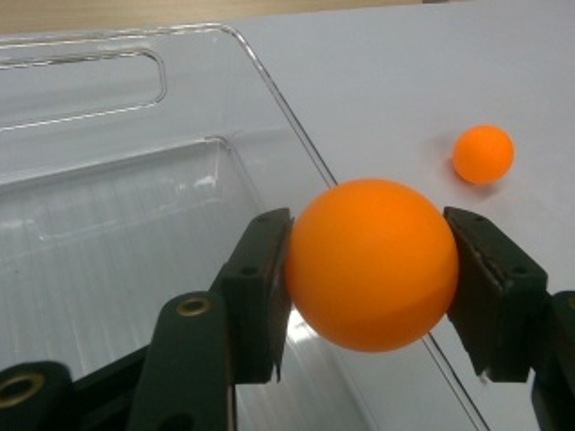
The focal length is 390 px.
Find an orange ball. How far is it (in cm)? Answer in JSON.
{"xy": [372, 257], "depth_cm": 6.8}
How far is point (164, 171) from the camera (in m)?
0.23
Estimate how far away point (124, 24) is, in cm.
30.5
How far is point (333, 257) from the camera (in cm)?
7.0
